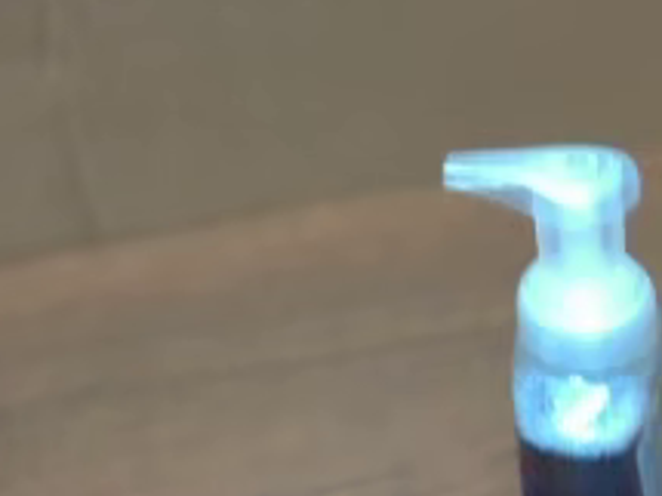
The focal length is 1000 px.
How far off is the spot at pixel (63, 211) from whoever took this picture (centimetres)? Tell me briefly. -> The camera is separated from the spot at pixel (63, 211) by 64.2 centimetres.
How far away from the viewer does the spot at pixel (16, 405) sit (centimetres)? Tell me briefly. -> The spot at pixel (16, 405) sits 52.6 centimetres from the camera.
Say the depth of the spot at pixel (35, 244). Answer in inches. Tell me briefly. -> The distance from the camera to the spot at pixel (35, 244) is 25.6 inches.
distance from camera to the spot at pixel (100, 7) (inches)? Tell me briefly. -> Looking through the camera, the spot at pixel (100, 7) is about 22.7 inches away.
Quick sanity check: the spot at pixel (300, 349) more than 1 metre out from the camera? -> No.
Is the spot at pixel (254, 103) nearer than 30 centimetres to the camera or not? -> No.
